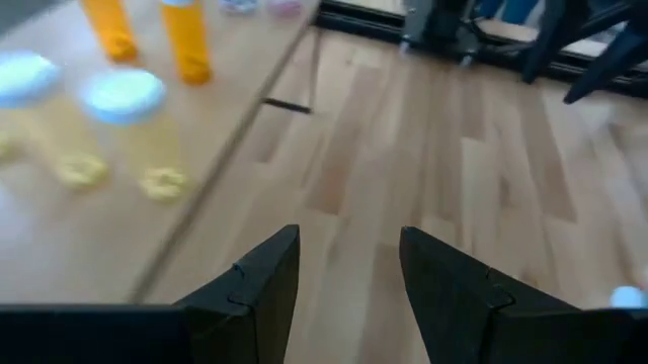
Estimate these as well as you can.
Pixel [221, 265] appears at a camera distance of 29.7 cm.
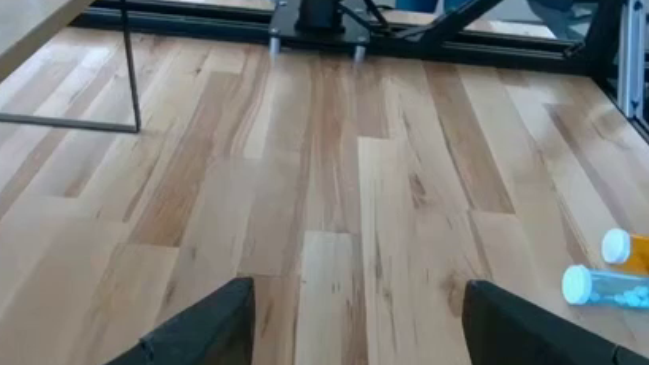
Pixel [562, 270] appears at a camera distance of 37.9 cm.
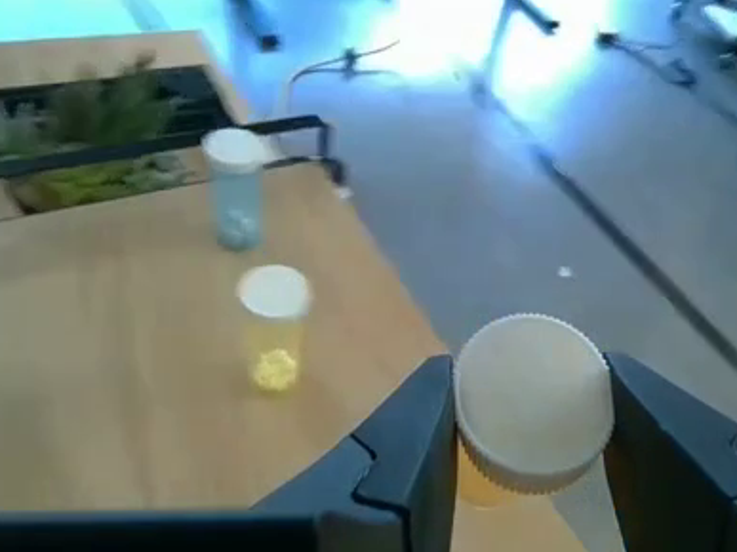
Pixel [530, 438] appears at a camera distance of 8.7 cm.
